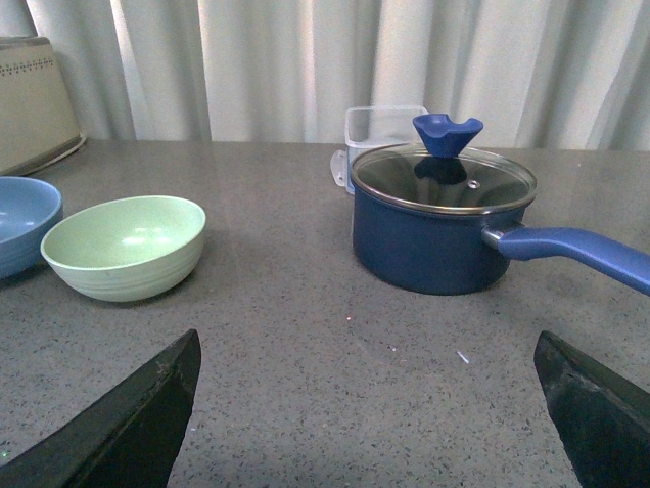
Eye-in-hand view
**point (8, 230) or point (65, 386) nearer to camera
1. point (8, 230) 2. point (65, 386)**
2.

**Say how far point (180, 192) is from point (65, 386).
1. 0.343 meters 2. 0.215 meters 3. 0.876 meters 4. 0.548 meters**
1.

**So how far away from us is point (152, 24) in this picture?
1. 0.164 meters 2. 0.337 meters 3. 0.080 meters 4. 0.691 meters**
4.

